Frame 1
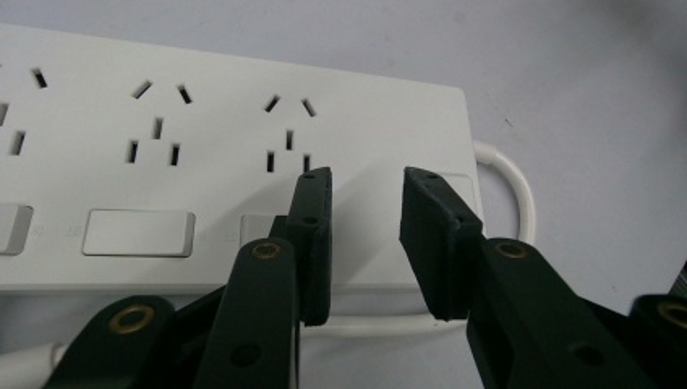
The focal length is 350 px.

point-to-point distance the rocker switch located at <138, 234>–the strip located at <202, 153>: 3.2 centimeters.
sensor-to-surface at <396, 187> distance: 13.0 centimeters.
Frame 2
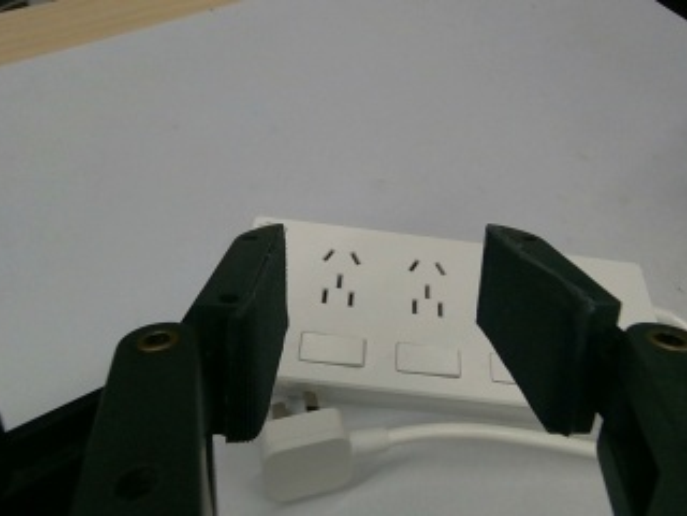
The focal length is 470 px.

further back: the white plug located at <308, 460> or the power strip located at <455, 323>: The power strip.
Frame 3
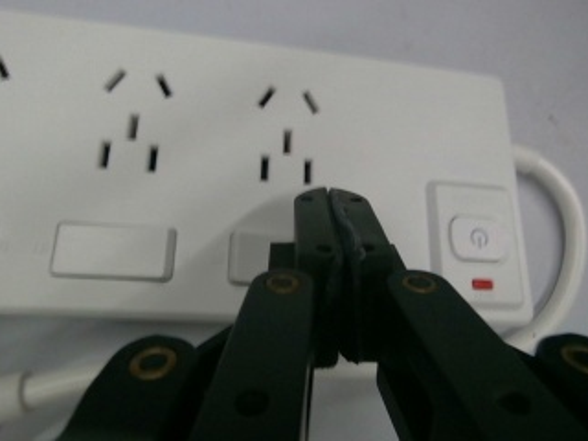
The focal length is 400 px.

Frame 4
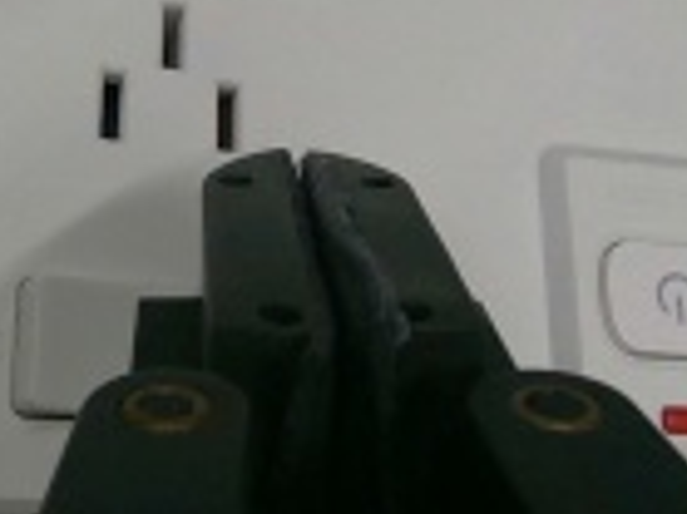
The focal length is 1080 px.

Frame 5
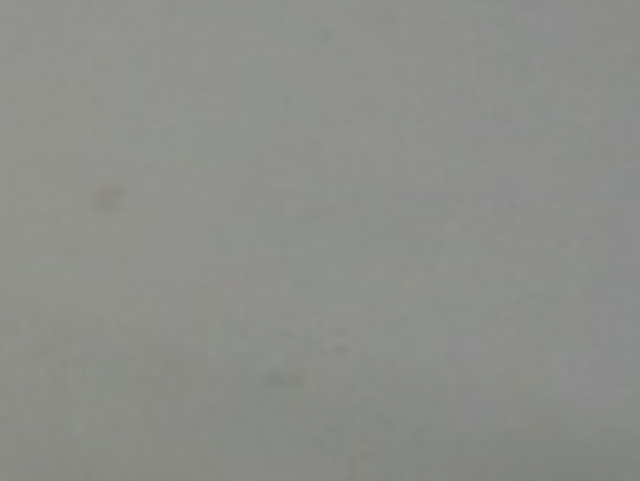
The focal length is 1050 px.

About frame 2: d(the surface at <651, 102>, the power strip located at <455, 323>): 28.6 centimeters.
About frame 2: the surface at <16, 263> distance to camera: 25.1 centimeters.
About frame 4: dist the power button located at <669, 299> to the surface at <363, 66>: 4.3 centimeters.
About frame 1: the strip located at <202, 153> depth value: 11.7 centimeters.
